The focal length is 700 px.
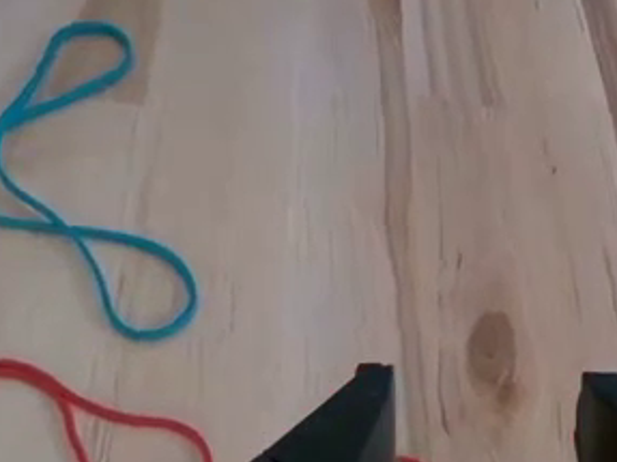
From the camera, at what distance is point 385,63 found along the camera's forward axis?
27.8 cm

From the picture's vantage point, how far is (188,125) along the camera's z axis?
0.825ft

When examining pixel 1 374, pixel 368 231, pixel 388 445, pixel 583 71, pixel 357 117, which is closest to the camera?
pixel 388 445

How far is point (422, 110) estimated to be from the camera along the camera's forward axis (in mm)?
267

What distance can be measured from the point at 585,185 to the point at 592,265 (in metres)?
0.04

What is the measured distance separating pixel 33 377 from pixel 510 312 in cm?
14.2

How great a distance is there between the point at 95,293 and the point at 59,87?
80mm

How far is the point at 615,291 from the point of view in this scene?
0.23m

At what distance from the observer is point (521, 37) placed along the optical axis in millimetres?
295

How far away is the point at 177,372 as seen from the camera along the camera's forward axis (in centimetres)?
20.4

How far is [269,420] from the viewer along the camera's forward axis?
0.20 m

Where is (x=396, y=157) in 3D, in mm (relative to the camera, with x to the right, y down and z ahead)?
(32, -26, 253)

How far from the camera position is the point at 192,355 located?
20.7 centimetres

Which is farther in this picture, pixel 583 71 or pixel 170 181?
pixel 583 71

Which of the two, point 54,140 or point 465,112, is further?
point 465,112

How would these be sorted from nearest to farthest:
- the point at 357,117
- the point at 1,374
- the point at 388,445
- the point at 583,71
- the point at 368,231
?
the point at 388,445 → the point at 1,374 → the point at 368,231 → the point at 357,117 → the point at 583,71

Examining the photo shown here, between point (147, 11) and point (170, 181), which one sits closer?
point (170, 181)

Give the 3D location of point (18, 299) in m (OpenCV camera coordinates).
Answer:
(-0.081, 0.020, 0.212)

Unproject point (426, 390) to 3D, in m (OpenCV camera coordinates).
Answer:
(0.036, 0.048, 0.206)

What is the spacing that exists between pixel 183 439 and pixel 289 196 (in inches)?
3.40

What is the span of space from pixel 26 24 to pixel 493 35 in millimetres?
178

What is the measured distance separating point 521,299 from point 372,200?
6.1cm

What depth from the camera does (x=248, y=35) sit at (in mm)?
278
